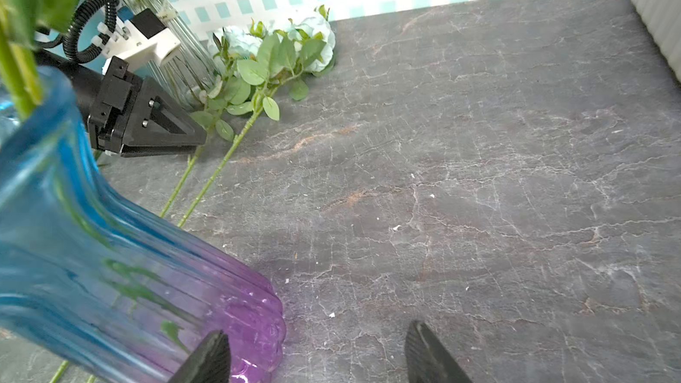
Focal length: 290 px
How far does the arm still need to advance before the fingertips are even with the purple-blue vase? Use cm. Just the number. 1.2
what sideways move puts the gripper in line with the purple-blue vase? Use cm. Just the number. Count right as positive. -9.2
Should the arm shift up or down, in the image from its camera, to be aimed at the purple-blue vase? up
